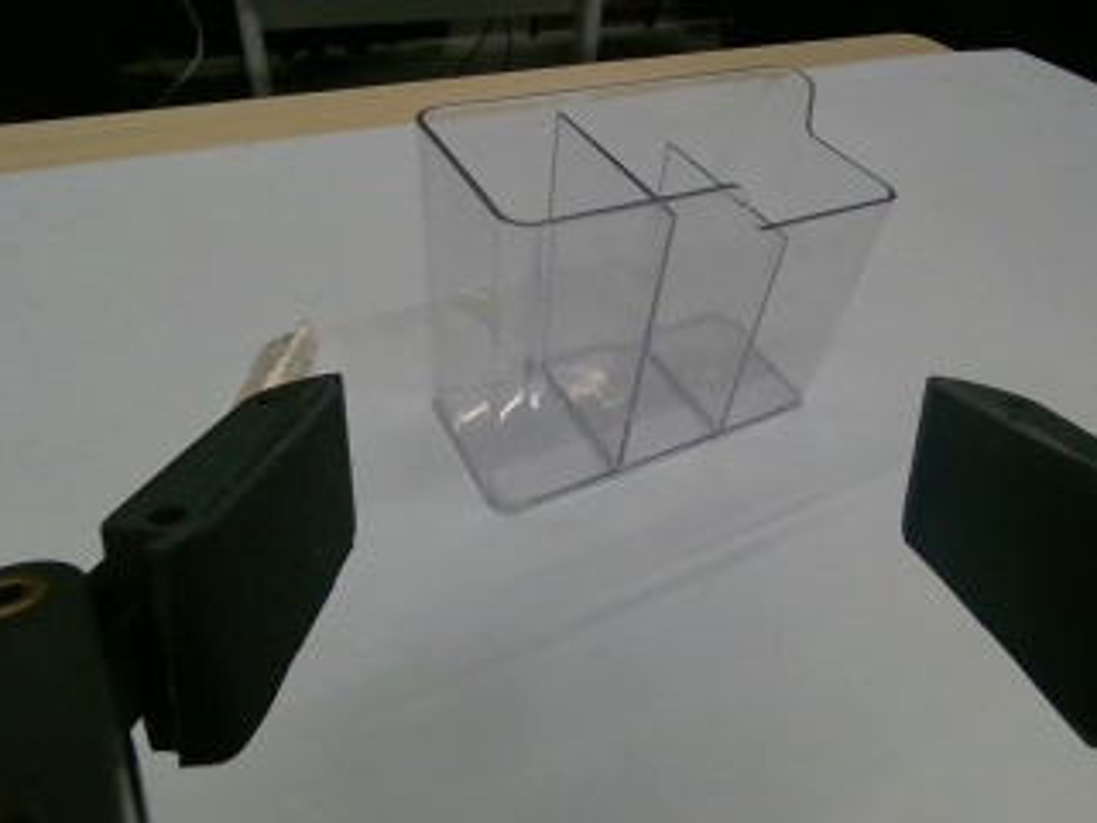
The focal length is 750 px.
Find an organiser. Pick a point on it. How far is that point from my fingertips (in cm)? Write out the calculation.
Where the fingertips would meet: at (649, 425), depth ≈ 11.2 cm
Organiser: at (649, 217), depth ≈ 17.0 cm
Forward = object depth - fingertip depth = 17.0 - 11.2 = 5.8 cm
Right of the fingertips ≈ 0.5 cm
Down from the fingertips ≈ -4.6 cm
Distance = sqrt(forward^2 + right^2 + down^2) = sqrt(5.8^2 + 0.5^2 + (-4.6)^2) = 7.4 cm
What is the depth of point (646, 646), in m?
0.201
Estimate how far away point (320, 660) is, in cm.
18.8
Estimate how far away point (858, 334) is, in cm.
30.8
